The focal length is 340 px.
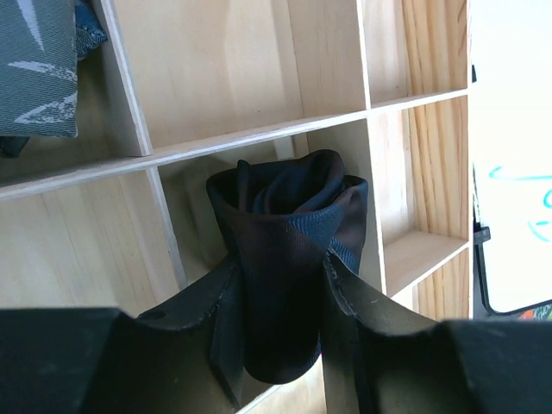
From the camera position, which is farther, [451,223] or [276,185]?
[451,223]

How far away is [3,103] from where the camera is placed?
7.4cm

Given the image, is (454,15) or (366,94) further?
(454,15)

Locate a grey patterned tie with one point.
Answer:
(34, 69)

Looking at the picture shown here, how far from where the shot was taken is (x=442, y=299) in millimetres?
286

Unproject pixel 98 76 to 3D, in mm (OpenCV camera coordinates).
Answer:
(-65, -47, 120)

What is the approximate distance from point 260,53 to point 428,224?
0.192 meters

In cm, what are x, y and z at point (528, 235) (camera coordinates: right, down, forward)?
(23.6, 2.7, 31.7)

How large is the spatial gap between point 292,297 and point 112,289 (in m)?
0.081

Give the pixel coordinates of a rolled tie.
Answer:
[289,198]

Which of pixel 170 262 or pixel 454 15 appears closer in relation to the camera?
pixel 170 262

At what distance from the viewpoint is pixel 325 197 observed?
0.128 meters

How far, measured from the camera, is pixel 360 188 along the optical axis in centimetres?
14.4

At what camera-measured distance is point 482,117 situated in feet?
0.888

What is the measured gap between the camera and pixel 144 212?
0.123 metres

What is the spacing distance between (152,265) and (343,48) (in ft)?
0.444

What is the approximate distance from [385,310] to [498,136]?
27.2cm

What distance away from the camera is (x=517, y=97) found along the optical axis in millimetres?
266

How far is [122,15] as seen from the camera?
0.432ft
